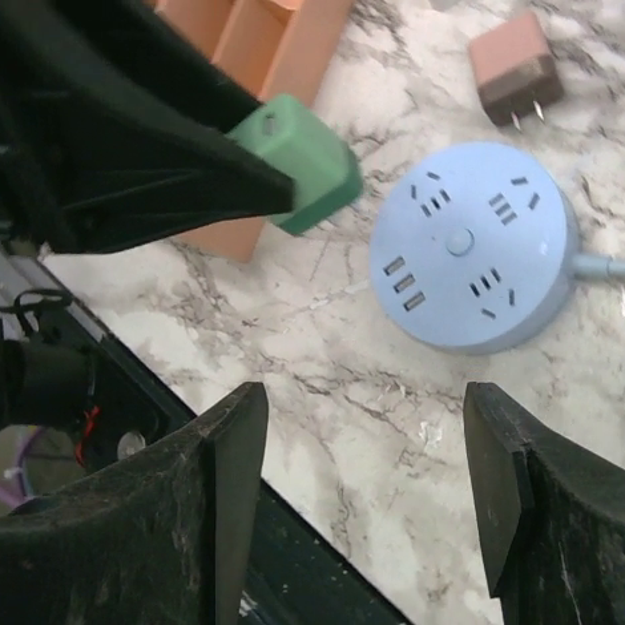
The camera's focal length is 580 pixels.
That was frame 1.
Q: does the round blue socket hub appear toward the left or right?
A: Right
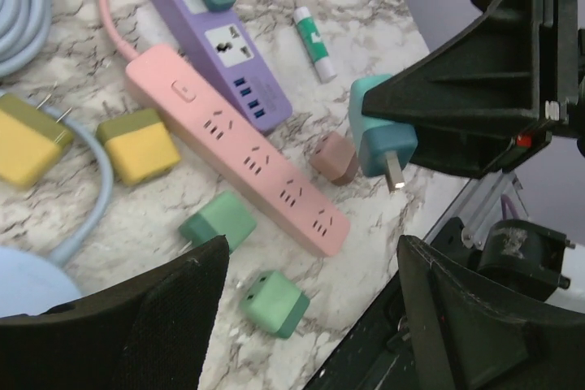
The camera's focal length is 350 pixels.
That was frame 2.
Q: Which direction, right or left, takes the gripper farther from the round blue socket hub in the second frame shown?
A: Right
